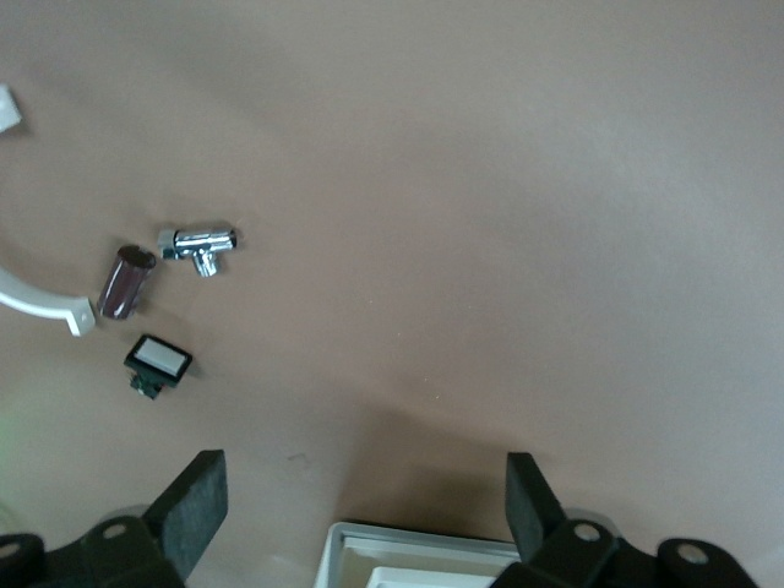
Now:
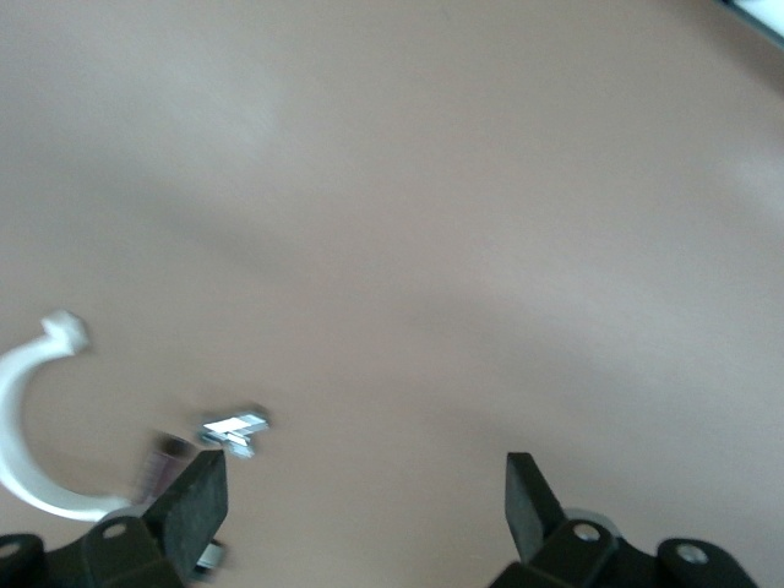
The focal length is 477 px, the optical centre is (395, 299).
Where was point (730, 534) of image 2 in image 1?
[678, 407]
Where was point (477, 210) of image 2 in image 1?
[511, 20]
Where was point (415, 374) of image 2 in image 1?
[405, 213]
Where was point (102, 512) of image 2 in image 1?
[65, 311]
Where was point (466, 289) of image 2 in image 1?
[478, 123]
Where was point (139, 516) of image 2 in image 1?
on the gripper
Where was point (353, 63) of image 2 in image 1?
out of view
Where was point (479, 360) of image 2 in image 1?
[477, 209]
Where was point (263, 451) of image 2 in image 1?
[232, 272]
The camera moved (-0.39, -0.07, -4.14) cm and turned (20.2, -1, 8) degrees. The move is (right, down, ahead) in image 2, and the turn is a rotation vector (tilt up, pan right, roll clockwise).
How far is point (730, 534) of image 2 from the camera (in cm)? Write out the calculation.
In image 1: (678, 407)
Lens distortion: small
Without the rotation = (678, 407) rotated by (-20.2, 1, -8) degrees = (759, 559)
Shift in x = 759 - 730 = 29 px
Pixels from centre = 759 - 395 = 364 px
Depth = (focal length * move right - pixels from centre * move ahead) / shift = (477 * (-0.39) - 364 * (-4.14)) / 29 = (-186.03 - (-1506.96)) / 29 = 1320.93 / 29 = 45.5 cm
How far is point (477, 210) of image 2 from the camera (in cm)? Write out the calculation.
In image 1: (511, 20)
Lens distortion: small
Without the rotation = (511, 20) rotated by (-20.2, 1, -8) degrees = (480, 201)
Shift in y = 201 - 210 = -9 px, too small to triangulate
Depth by eye: about 40.0 cm
